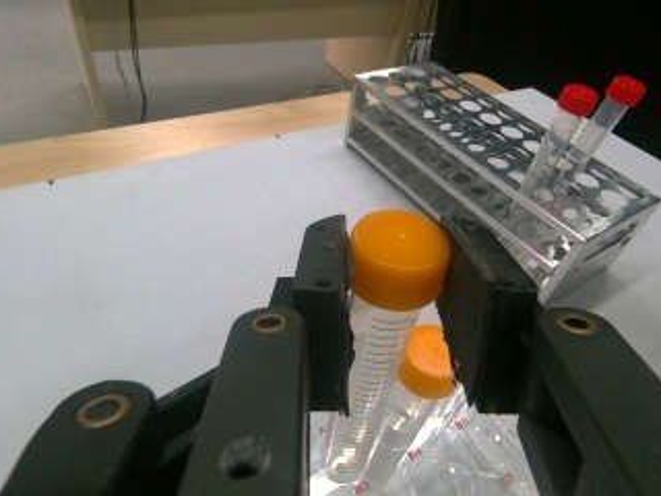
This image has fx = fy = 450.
What's the camera-distance offset of pixel 203,271 beyond the orange-capped tube at 385,319 in cm? Roughly is fine.
about 21 centimeters
Please compute the straight-line distance between the orange-capped tube at 385,319 and pixel 236,71. Answer in cm. Roughly is fine.
about 236 centimeters
So how far away from us is the metal rack at 486,145 in this picture in cm? Roughly is fine.
about 33 centimeters
What's the camera depth reading for pixel 213,304 in cm? Roughly is fine.
about 29 centimeters
Estimate depth: pixel 339,114. Answer in cm. Roughly is fine.
about 54 centimeters
how far between the metal rack at 486,145 and pixel 339,114
Answer in cm. Roughly is fine.
about 25 centimeters
If you measured straight from pixel 306,73 to pixel 213,304 with a ruler, what would you get in cm? Roughly is fine.
about 223 centimeters
